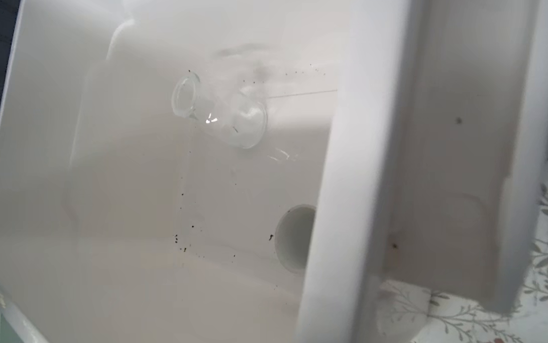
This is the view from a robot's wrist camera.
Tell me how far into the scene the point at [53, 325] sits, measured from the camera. 6.4 inches
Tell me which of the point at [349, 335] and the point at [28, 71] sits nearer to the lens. the point at [349, 335]
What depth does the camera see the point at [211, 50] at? 12.7 inches
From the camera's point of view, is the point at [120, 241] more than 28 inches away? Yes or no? no
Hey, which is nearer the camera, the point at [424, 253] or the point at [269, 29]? the point at [424, 253]
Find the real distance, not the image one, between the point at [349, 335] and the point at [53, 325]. 6.5 inches
